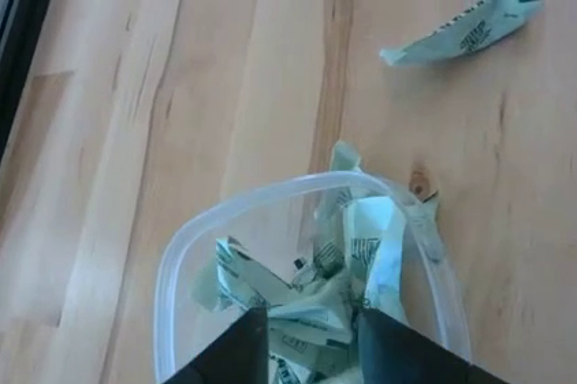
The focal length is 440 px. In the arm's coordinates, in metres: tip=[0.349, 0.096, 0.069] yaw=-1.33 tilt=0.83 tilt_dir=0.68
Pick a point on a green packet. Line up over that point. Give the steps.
Green packet: pixel (491, 19)
Going straight down, the gripper lands at: (334, 337)
Offset right in the picture: about 0.059 m
Offset up in the picture: about 0.116 m
Picture right, in the arm's axes = (cos(yaw), sin(yaw)) = (cos(-1.33), sin(-1.33)) = (0.238, -0.971)
Picture up, in the arm's axes = (-sin(yaw), cos(yaw)) = (0.971, 0.238)
Move = offset right * picture right + offset up * picture up = 0.059 * (0.238, -0.971) + 0.116 * (0.971, 0.238) = (0.127, -0.030) m
Goal = tip + move = (0.349, 0.096) + (0.127, -0.030) = (0.476, 0.066) m
Distance to move = sqrt(0.127^2 + (-0.030)^2) = 0.130 m
Lined up to begin with (within 0.02 m)? 0.130 >= 0.02, so no
